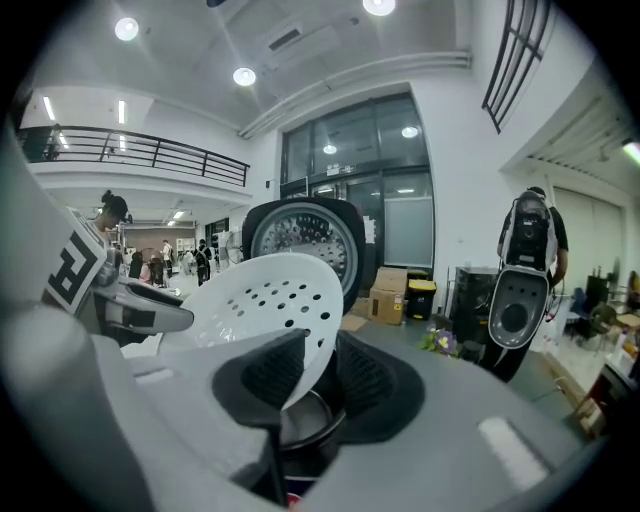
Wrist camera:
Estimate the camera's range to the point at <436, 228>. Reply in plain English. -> The point at <436, 228> sits 209.1 centimeters from the camera.
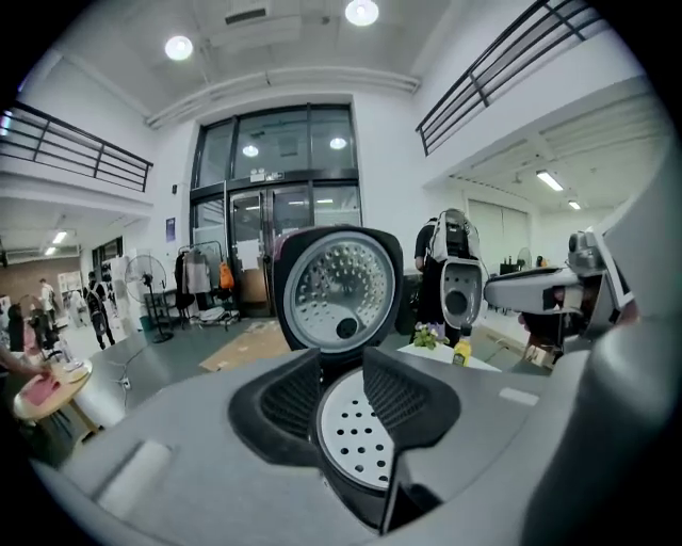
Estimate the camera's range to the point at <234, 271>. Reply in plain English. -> The point at <234, 271> sits 279.7 centimeters from the camera.
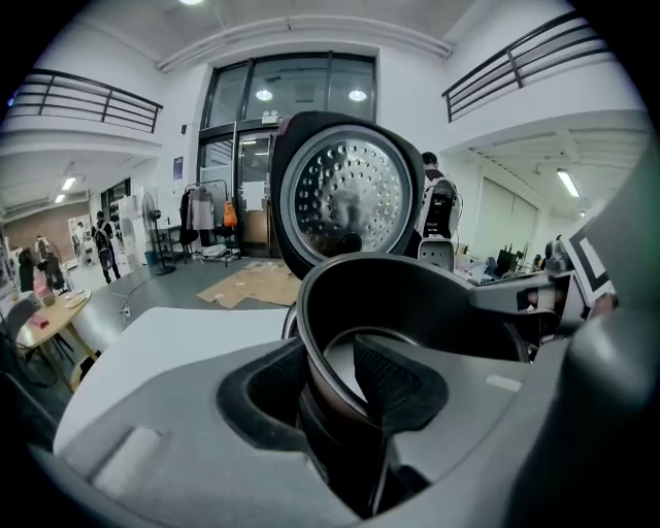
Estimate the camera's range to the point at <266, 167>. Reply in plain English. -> The point at <266, 167> sits 247.0 centimeters from the camera.
